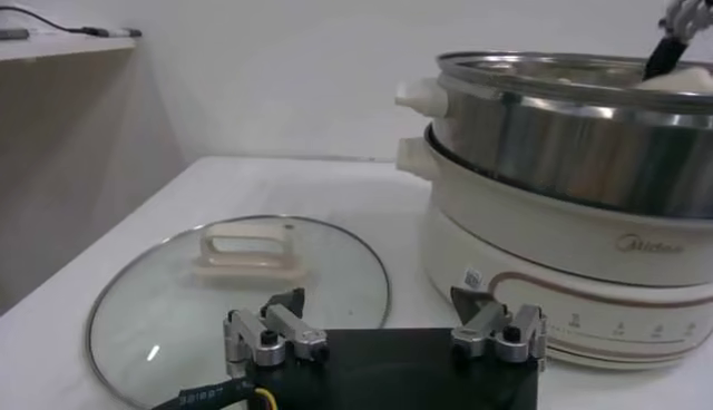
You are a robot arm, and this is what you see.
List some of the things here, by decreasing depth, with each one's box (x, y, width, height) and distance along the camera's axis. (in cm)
- white wall shelf: [0, 35, 136, 26]; 45.5 cm
- glass pot lid: [85, 216, 305, 193]; 32.8 cm
- white electric cooker: [397, 52, 316, 317]; 23.7 cm
- stainless steel steamer pot: [429, 52, 284, 166]; 22.5 cm

